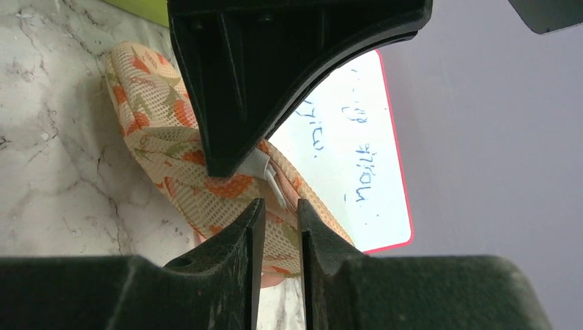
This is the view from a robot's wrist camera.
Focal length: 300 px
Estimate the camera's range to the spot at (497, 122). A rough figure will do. 585 mm.
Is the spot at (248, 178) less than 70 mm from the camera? No.
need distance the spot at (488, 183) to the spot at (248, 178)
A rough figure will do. 604 mm.
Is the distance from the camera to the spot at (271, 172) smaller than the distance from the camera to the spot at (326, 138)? Yes.
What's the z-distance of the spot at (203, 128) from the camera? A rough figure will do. 145 mm.
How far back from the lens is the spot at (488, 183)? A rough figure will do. 598 mm.
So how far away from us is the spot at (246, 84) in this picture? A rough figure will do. 133 mm.
